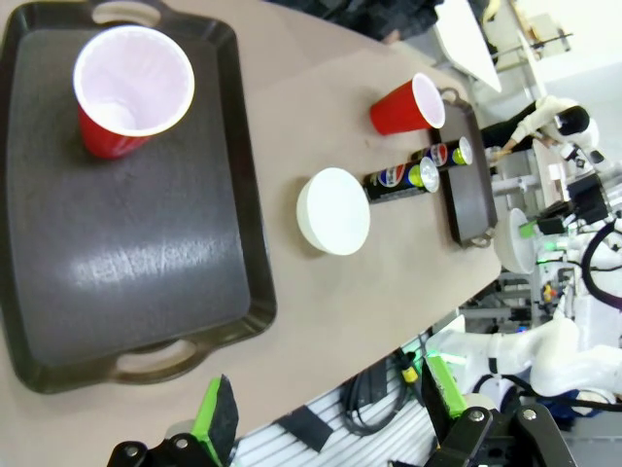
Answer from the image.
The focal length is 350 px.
The spot at pixel (453, 410) appears at a camera distance of 8.8cm.
The distance between the lens and the spot at pixel (274, 30) is 47.0cm.
In this image, the depth of the spot at pixel (202, 304) is roughly 35.9cm.
With the spot at pixel (406, 433) set to zero depth, the spot at pixel (461, 320) sits at 22.2cm.
The spot at pixel (461, 320) lies at a distance from the spot at pixel (453, 410) of about 106.9cm.
By my estimate, the spot at pixel (258, 260) is 39.5cm from the camera.
